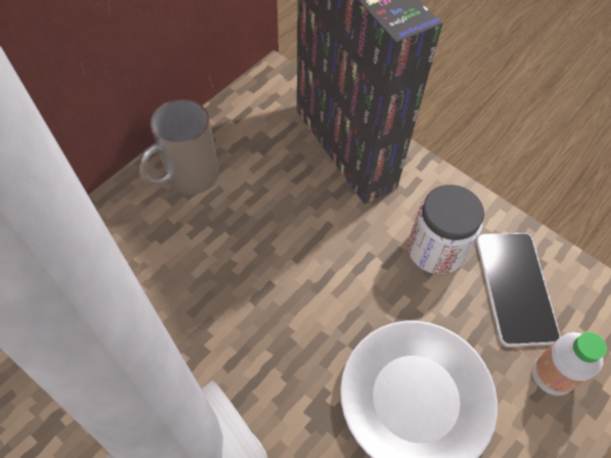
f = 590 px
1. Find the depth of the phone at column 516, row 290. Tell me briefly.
It's about 755 millimeters away.
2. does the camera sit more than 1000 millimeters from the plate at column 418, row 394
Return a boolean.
false
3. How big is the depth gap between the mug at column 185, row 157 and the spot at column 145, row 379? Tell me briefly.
It's 412 millimeters deeper.
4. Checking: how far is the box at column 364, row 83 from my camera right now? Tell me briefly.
Depth: 667 millimeters.
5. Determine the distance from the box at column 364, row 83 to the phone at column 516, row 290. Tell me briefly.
They're about 331 millimeters apart.
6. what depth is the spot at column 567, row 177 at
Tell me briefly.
The depth is 1843 millimeters.
